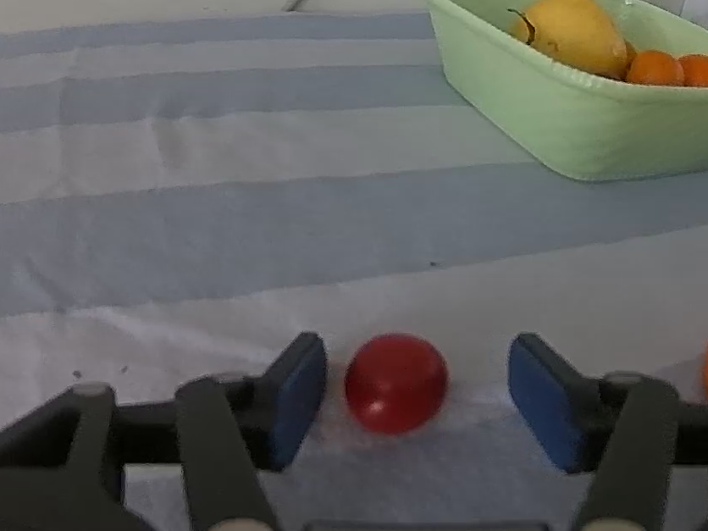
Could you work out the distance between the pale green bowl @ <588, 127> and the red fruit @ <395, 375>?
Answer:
Approx. 146 mm.
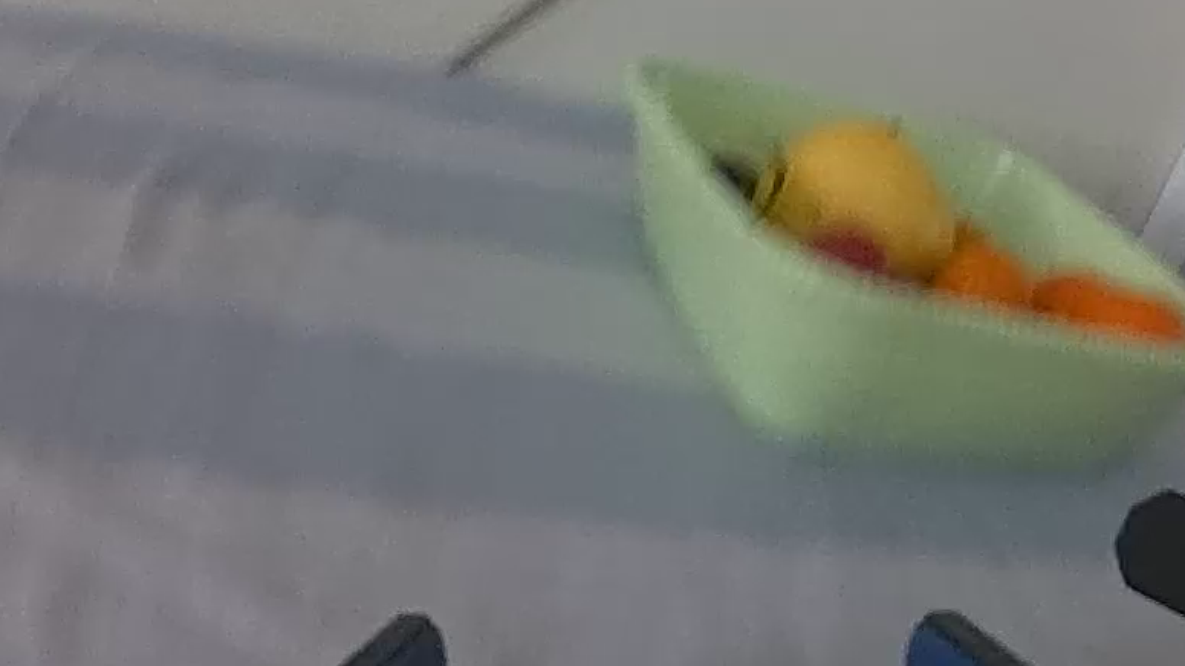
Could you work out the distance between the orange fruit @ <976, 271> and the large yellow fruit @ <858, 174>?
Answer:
Approx. 45 mm.
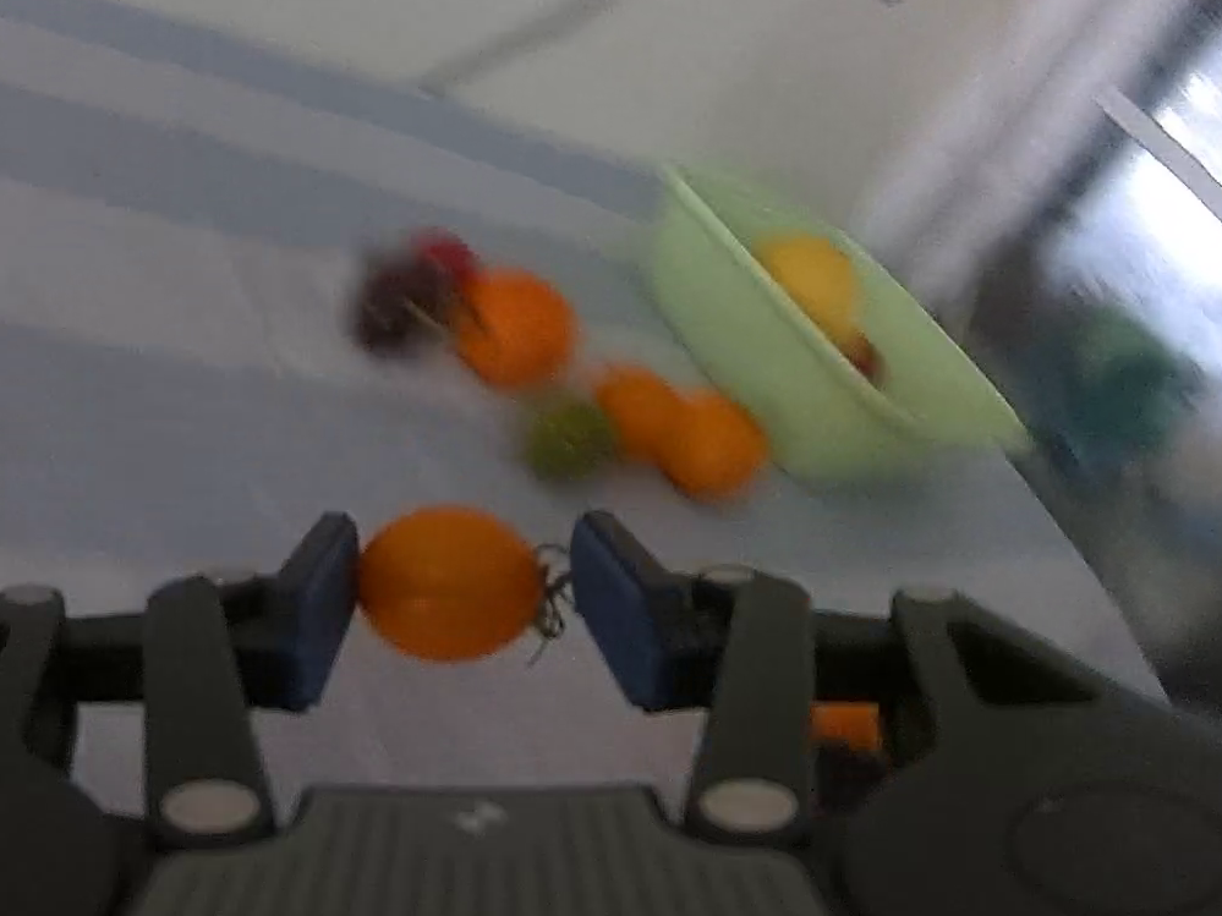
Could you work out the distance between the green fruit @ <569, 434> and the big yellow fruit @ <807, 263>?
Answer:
Approx. 186 mm.
